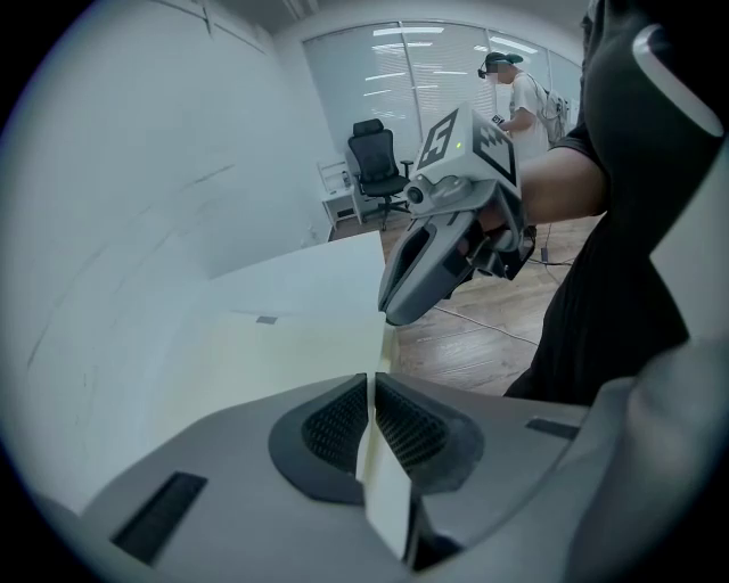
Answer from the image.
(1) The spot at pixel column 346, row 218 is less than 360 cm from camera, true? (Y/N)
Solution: Y.
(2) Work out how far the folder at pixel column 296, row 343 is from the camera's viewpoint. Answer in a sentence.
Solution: In camera coordinates, the folder at pixel column 296, row 343 has a depth of 15.9 cm.
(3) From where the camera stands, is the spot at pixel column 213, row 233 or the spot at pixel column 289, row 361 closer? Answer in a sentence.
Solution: In this photo, of the spot at pixel column 213, row 233 and the spot at pixel column 289, row 361, the one closer to the camera is the spot at pixel column 289, row 361.
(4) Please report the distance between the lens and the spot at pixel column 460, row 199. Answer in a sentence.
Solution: The depth of the spot at pixel column 460, row 199 is 11.5 cm.
